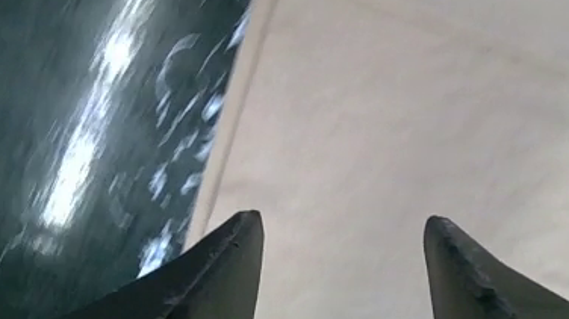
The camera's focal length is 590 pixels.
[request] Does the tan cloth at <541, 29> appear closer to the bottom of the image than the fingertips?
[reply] No
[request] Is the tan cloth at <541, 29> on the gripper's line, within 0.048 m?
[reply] No
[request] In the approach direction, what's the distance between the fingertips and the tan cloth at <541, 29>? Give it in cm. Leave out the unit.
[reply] 14.3
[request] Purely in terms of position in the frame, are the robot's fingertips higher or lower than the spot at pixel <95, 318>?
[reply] Higher
